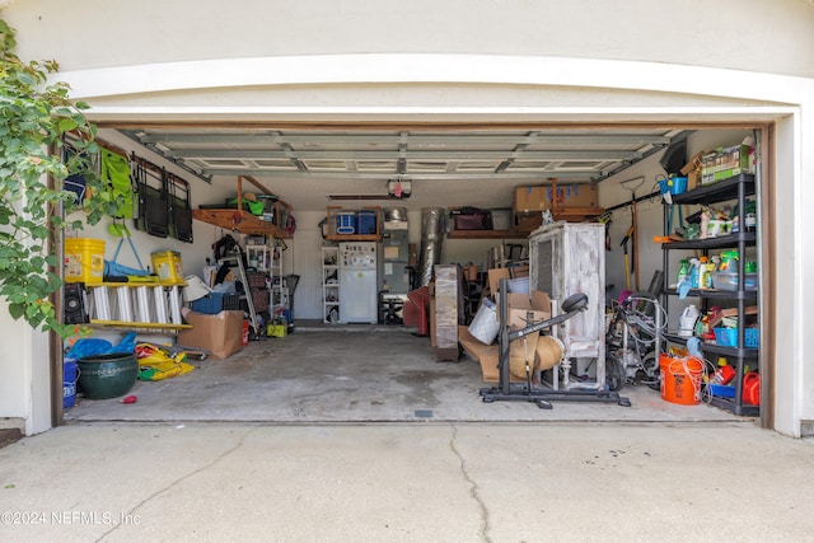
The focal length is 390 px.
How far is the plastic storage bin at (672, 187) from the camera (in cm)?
378.7
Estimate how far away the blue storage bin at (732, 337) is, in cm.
319.6
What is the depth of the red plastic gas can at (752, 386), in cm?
312.5
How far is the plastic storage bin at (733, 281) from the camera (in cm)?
323.8
